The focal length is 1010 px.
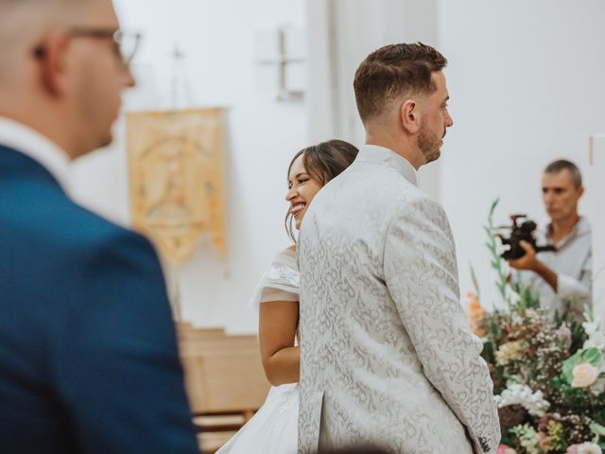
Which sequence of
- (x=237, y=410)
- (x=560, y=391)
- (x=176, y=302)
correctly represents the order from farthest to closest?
(x=176, y=302) > (x=237, y=410) > (x=560, y=391)

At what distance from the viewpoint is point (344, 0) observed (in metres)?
5.24

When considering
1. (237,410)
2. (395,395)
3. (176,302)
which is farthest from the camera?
(176,302)

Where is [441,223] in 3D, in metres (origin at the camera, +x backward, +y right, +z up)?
(-2.23, 0.31, 0.01)

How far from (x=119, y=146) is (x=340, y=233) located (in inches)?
334

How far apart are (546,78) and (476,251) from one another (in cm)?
109

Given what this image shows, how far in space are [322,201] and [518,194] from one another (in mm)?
3936

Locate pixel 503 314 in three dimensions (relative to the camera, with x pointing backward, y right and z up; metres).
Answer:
(-3.70, 0.74, -0.32)

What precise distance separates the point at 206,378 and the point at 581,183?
3679mm

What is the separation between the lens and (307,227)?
2412 mm

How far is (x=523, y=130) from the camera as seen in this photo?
6027 mm

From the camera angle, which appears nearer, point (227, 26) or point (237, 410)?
point (237, 410)

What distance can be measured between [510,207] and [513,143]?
39cm

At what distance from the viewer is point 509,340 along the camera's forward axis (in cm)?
358

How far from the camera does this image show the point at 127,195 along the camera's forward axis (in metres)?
10.5

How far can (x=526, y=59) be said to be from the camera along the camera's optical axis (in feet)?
19.7

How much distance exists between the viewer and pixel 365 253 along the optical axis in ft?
7.31

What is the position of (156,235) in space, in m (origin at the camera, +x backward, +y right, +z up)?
(-10.21, -1.48, -0.08)

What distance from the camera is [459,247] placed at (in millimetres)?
5863

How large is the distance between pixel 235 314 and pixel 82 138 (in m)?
9.70

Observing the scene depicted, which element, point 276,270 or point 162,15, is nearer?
point 276,270

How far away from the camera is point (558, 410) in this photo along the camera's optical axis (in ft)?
11.1

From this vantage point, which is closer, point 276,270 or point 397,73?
point 397,73
